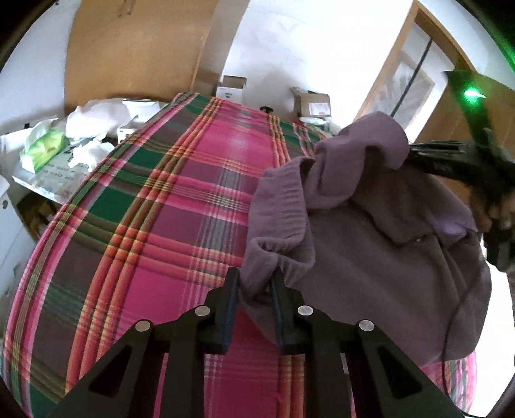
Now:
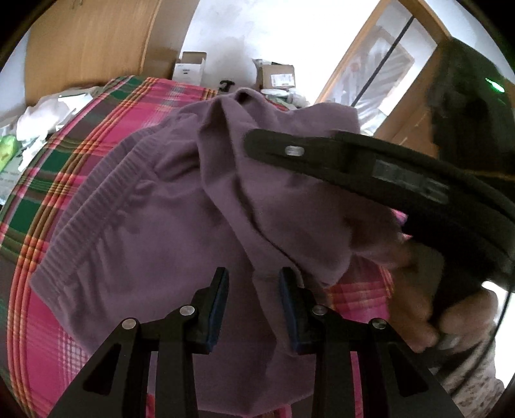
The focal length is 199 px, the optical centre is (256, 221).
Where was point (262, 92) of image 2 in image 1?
[301, 120]
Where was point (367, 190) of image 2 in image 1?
moved
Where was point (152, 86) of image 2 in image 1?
[220, 106]
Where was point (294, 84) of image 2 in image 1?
[329, 113]
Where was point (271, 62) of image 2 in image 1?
[308, 91]
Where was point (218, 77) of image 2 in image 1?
[257, 103]
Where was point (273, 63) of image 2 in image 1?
[309, 91]
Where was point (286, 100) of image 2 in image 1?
[323, 128]
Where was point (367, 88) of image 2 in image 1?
[394, 115]
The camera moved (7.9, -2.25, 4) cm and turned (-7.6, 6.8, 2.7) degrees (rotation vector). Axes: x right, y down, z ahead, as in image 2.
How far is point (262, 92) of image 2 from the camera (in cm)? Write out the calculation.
Same point in image 1: (301, 120)
Lens distortion: too large to triangulate
Depth by eye ≈ 93.1 cm
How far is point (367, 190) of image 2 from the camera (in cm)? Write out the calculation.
Same point in image 1: it moved, so can't triangulate
Depth by eye ≈ 6.4 cm
